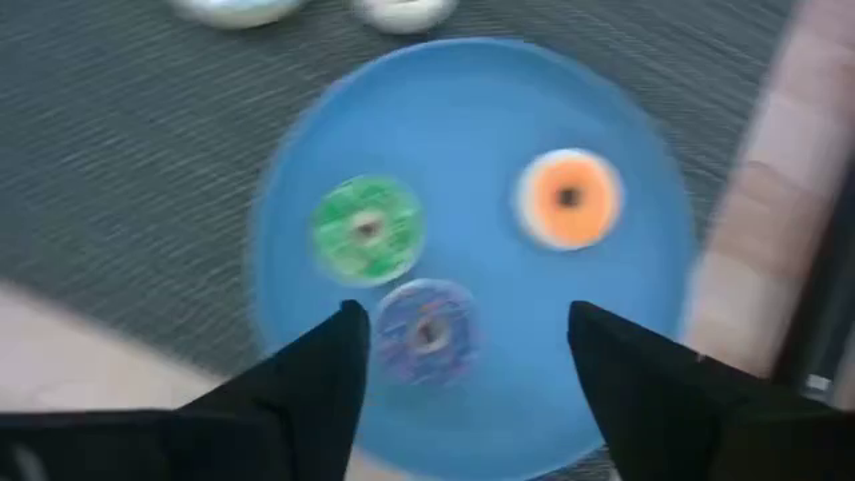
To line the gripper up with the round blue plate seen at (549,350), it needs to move 4.8 centimeters to the right.
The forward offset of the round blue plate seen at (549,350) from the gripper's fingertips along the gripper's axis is 8.5 centimeters.
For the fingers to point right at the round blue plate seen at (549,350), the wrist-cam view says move down.
